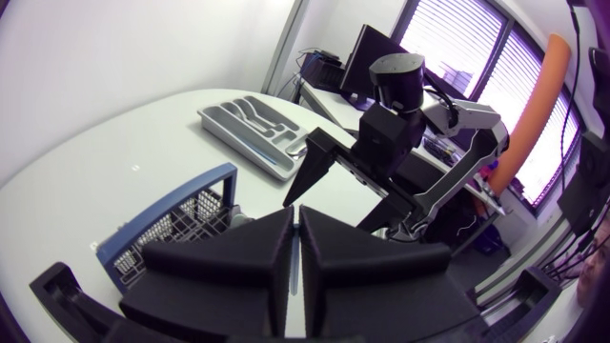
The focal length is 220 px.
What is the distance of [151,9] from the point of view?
1.450 ft

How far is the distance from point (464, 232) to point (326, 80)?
170.1cm

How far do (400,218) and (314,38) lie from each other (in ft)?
6.681

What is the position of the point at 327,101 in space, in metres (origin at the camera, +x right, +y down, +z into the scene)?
(0.197, -0.338, 1.315)

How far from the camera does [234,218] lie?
0.285 meters

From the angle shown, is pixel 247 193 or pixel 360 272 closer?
pixel 360 272

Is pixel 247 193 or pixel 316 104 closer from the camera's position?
pixel 247 193

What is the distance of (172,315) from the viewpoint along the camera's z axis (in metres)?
0.027

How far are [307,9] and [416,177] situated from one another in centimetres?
172.7

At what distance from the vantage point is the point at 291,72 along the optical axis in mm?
1560

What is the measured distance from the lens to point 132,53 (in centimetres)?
48.8

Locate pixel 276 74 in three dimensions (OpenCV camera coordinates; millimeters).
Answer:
(-95, -403, 1026)

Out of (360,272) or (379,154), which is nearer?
(360,272)

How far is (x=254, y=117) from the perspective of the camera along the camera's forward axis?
2.594ft

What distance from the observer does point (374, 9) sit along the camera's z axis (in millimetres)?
1705

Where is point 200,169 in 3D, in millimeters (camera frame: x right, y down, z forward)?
(-247, 35, 522)

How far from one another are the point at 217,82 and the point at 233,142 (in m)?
0.573

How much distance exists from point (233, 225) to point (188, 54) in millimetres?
754

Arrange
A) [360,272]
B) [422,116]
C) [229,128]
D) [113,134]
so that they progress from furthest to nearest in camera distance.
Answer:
[229,128], [113,134], [422,116], [360,272]

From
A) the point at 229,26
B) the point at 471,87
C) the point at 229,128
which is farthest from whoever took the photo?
the point at 471,87

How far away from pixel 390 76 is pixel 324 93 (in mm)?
1277

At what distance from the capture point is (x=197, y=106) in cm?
74.7

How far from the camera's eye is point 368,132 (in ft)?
0.676
